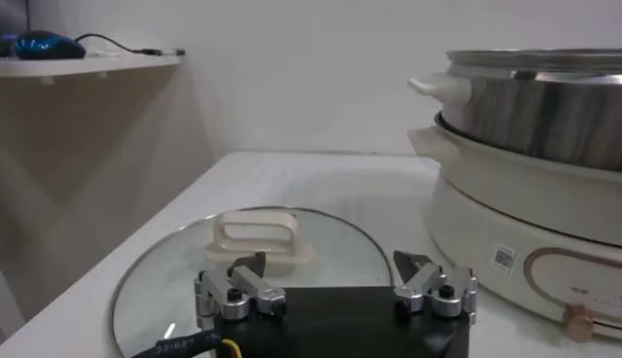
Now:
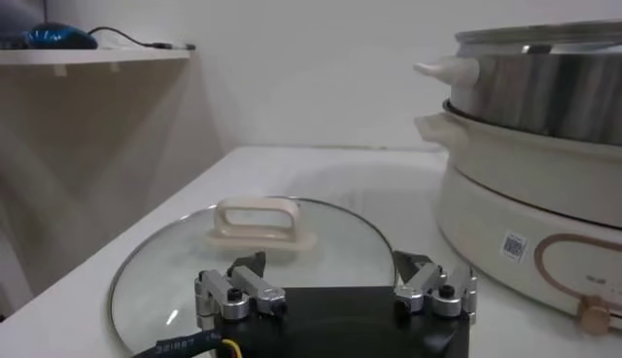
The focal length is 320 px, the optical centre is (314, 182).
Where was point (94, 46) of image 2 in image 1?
[82, 54]
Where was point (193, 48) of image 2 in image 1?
[183, 53]
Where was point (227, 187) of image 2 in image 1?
[222, 196]
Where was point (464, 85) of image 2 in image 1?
[456, 104]
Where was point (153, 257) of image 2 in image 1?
[151, 272]
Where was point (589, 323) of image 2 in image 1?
[574, 331]
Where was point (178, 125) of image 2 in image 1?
[168, 132]
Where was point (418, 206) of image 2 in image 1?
[410, 214]
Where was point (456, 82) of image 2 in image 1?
[449, 102]
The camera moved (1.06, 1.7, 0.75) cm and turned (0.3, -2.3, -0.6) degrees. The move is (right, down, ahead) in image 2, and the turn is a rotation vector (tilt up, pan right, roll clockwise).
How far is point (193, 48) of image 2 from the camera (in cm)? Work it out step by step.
In image 1: (183, 53)
Lens distortion: small
Corrected for the turn = (183, 53) rotated by (-0.3, 2.3, 0.6) degrees = (199, 56)
Disparity in y = 56 - 48 = 8 px, too small to triangulate
Estimated depth ≈ 68.2 cm
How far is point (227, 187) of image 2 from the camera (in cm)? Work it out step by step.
In image 1: (222, 196)
Lens distortion: small
Corrected for the turn = (222, 196) rotated by (-0.3, 2.3, 0.6) degrees = (236, 197)
Disparity in y = 197 - 187 = 10 px
Pixels from centre = 197 - 182 = 15 px
Depth = (focal length × move down - pixels from centre × move ahead) / disparity = (320 × 1.7 - 15 × 0.75) / 10 = (544 - 11.25) / 10 = 532.75 / 10 = 53.3 cm
